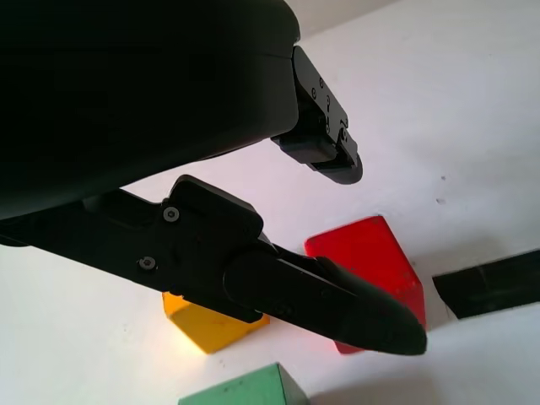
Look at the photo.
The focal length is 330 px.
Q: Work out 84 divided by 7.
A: It is 12.
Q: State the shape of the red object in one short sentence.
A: It is a block with flat faces and straight edges, like a cube.
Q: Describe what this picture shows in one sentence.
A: A black robotic gripper reaches over a white surface with red, yellow and green blocks and a black strip on it.
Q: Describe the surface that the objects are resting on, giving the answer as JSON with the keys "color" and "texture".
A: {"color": "white", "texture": "mostly smooth with a few small dark specks"}
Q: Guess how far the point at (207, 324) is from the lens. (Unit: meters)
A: roughly 0.204 metres
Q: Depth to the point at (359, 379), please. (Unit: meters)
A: roughly 0.181 metres
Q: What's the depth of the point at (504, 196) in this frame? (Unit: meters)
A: roughly 0.227 metres
